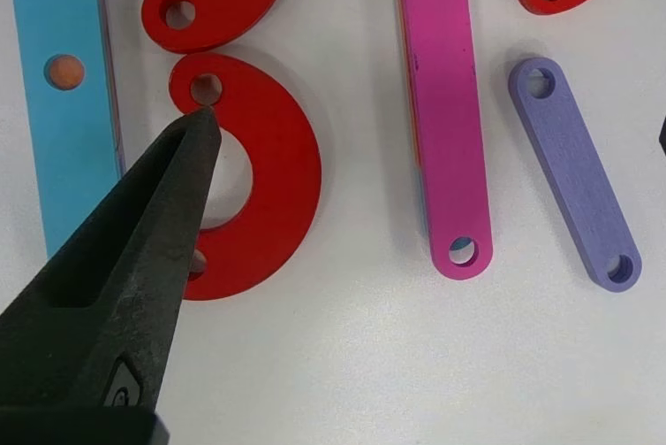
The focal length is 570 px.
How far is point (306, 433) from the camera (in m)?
0.183
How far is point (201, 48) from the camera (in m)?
0.163
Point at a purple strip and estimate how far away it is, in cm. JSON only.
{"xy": [573, 176], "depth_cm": 19.1}
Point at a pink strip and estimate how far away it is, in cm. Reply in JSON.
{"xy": [442, 64], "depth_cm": 17.7}
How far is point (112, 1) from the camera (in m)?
0.161
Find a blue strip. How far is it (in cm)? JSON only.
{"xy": [56, 48], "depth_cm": 14.8}
